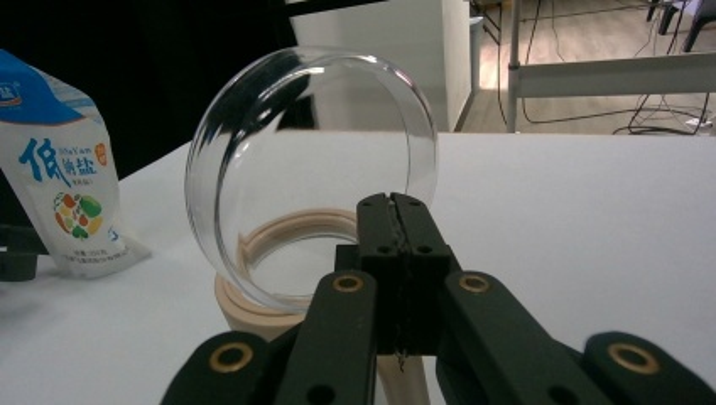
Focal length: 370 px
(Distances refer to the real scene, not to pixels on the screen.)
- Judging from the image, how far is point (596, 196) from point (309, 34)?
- 167.8 centimetres.
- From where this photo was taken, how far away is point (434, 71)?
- 167.6 centimetres.
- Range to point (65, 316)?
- 30.4 centimetres.
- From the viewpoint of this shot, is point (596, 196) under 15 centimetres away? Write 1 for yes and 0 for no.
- 0
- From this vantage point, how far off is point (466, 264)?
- 27.9 centimetres.
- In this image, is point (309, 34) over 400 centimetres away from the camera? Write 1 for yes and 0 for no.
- 0
